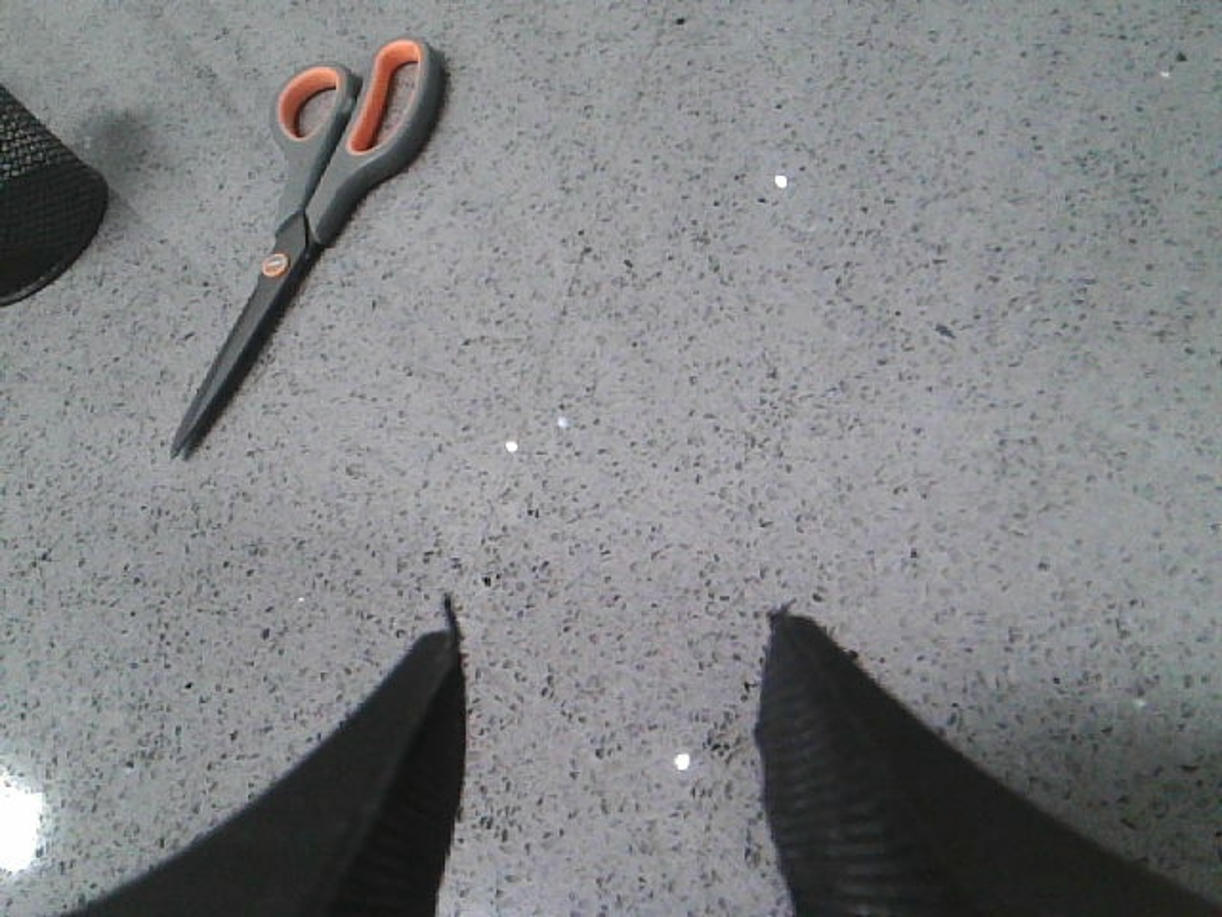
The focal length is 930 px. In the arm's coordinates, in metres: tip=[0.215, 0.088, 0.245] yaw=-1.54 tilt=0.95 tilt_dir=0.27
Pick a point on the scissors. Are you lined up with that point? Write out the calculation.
Scissors: at (337, 161)
Spot straight below the gripper: (801, 842)
Gap right in the image ≈ -0.147 m
Gap up in the image ≈ 0.260 m
Image right, in the arm's axes = (cos(yaw), sin(yaw)) = (cos(-1.54), sin(-1.54)) = (0.031, -1.000)
Image up, in the arm's axes = (-sin(yaw), cos(yaw)) = (1.000, 0.031)
Move = gap right · image right + gap up · image up = -0.147 · (0.031, -1.000) + 0.260 · (1.000, 0.031) = (0.255, 0.155) m
Target = tip + move = (0.215, 0.088) + (0.255, 0.155) = (0.470, 0.243) m
Distance to move = √(0.255² + 0.155²) = 0.298 m
Lined up (within 0.02 m)? 0.298 ≥ 0.02, so no
